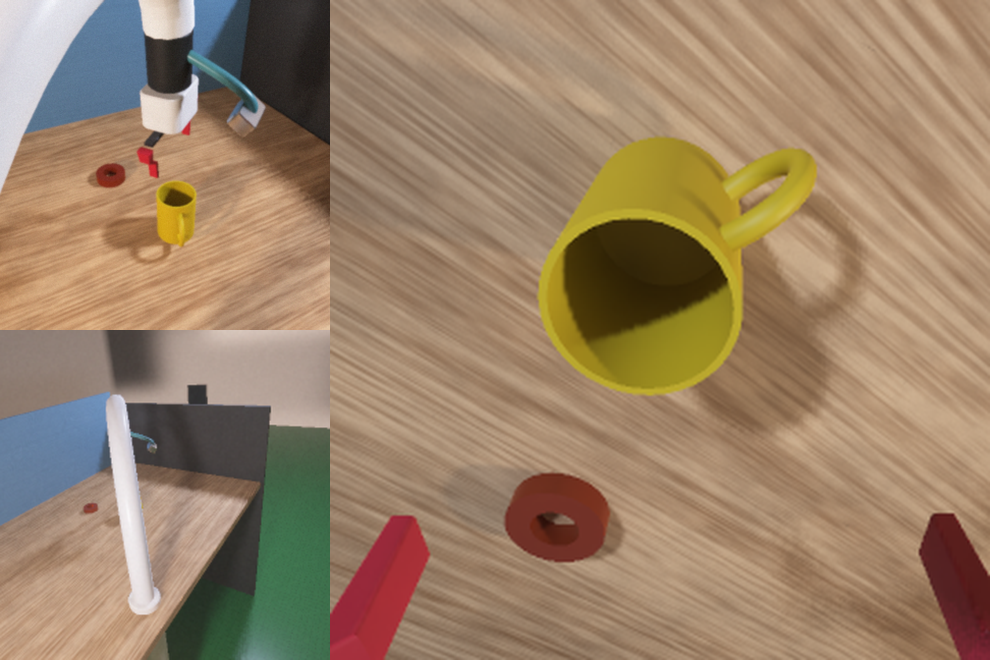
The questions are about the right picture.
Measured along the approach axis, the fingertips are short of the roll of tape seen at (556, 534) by 19.4 cm.
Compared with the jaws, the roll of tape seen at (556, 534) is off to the left.
